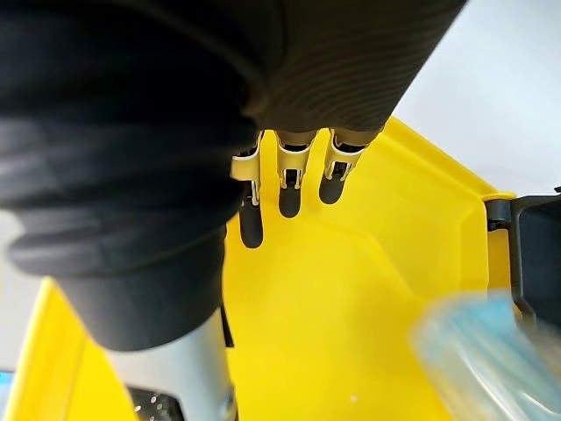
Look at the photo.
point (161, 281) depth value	55 millimeters
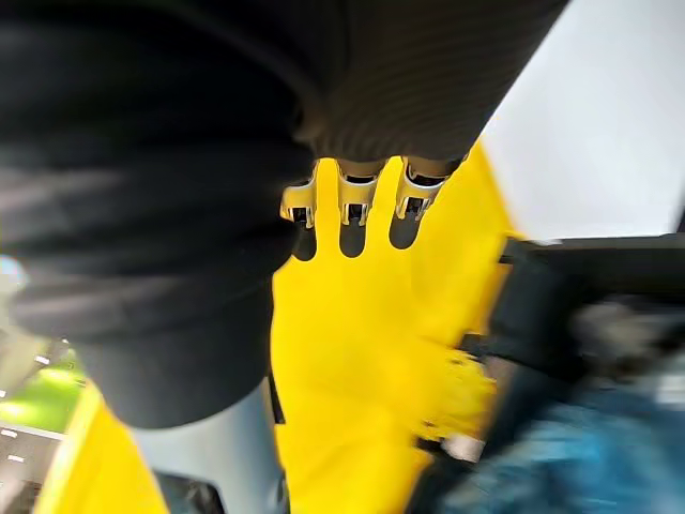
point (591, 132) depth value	385 millimeters
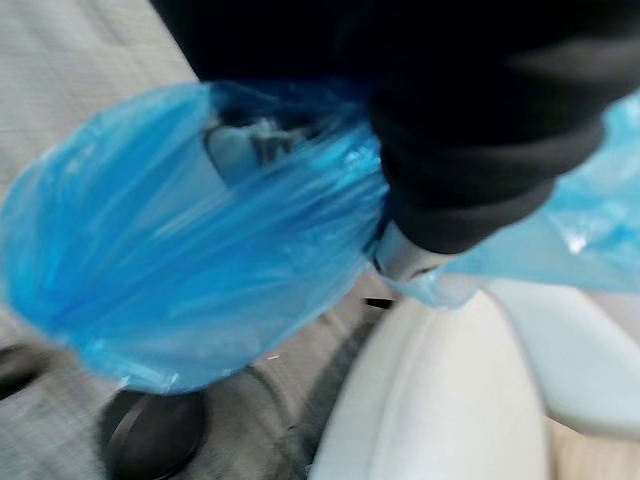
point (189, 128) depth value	99 millimeters
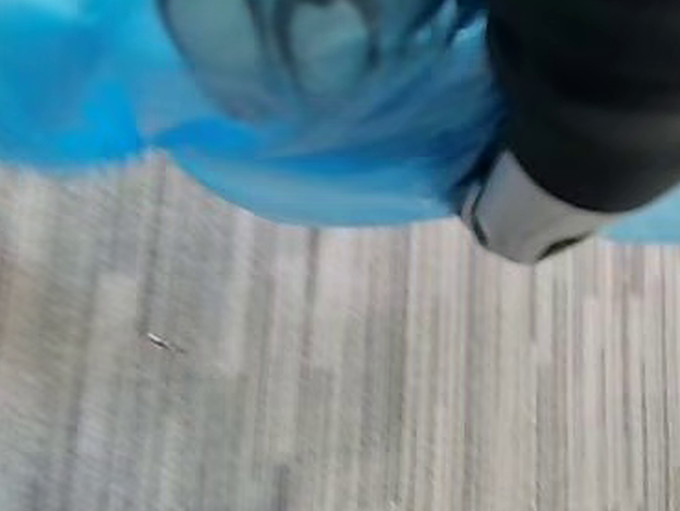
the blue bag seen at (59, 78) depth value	97 millimeters
